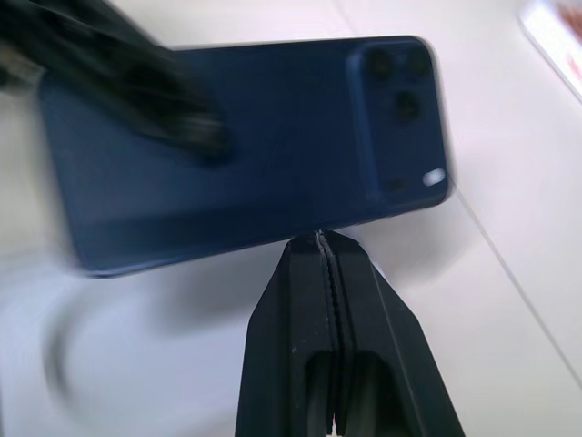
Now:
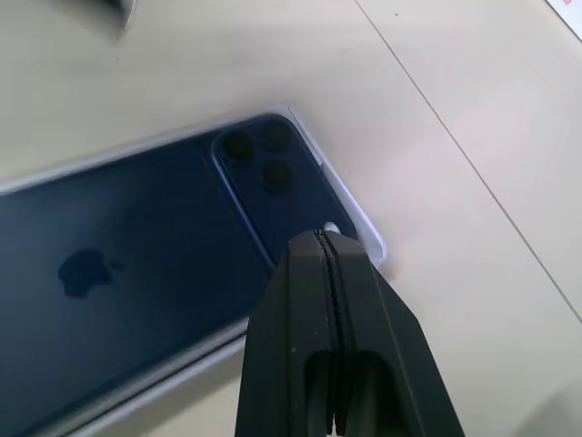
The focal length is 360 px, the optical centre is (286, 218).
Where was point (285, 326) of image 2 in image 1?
on the gripper
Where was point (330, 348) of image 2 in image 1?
on the gripper
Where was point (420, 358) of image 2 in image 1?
on the gripper
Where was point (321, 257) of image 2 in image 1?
on the gripper
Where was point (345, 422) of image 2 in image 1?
on the gripper
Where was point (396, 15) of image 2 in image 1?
hidden
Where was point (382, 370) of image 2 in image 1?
on the gripper
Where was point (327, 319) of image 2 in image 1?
on the gripper
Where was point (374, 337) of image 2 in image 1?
on the gripper
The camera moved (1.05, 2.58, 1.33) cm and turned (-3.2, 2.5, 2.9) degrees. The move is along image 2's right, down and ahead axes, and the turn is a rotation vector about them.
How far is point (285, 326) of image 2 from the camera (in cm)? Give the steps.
Same point in image 1: it moves with the camera, so can't triangulate
Estimated depth ≈ 6.1 cm
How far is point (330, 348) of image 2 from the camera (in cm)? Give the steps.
Same point in image 1: it moves with the camera, so can't triangulate
Estimated depth ≈ 5.8 cm
